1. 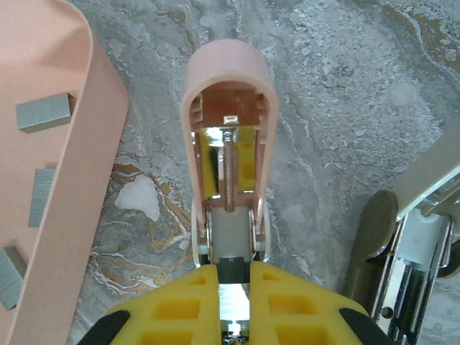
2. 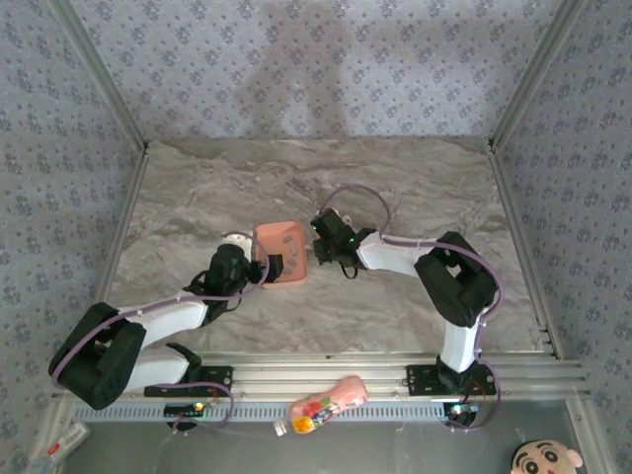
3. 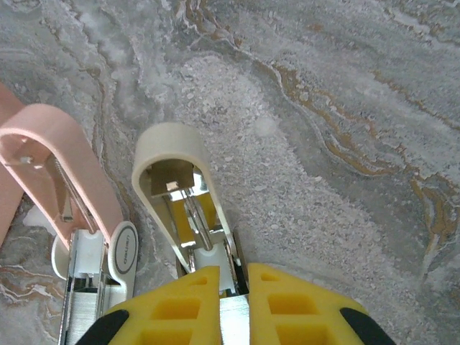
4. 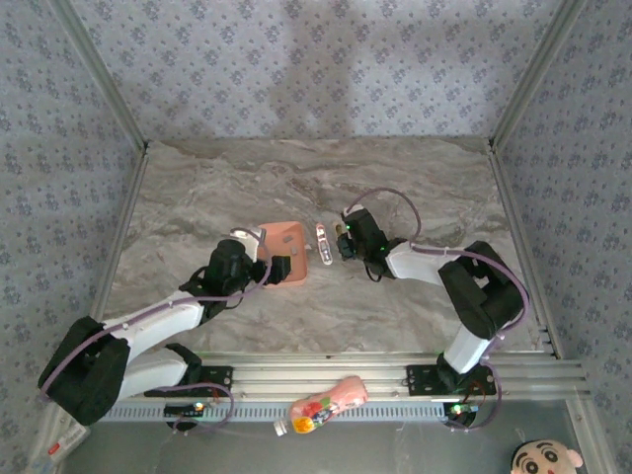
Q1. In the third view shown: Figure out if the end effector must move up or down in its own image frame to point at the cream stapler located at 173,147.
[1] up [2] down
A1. [1] up

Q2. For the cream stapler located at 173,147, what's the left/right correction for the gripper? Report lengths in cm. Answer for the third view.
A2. left: 1.6 cm

